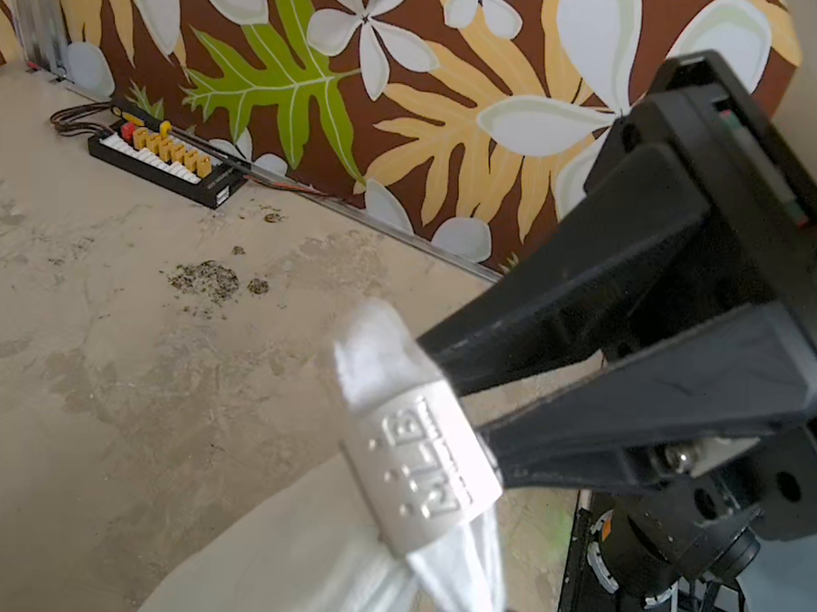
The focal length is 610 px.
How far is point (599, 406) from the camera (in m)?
0.111
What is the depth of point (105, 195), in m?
0.577
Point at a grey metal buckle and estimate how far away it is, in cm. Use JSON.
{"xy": [417, 457], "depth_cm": 9.6}
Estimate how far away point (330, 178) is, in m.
0.736
